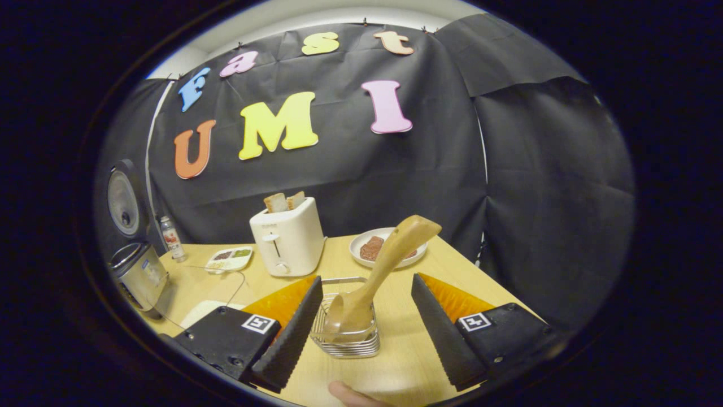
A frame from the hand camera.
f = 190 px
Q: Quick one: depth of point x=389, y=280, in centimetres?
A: Roughly 33.9 cm.
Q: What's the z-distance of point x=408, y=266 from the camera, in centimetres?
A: Roughly 37.8 cm.
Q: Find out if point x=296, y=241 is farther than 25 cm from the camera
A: Yes.
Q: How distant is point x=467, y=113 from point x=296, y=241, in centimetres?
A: Roughly 91.6 cm.
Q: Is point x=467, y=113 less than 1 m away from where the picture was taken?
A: Yes.
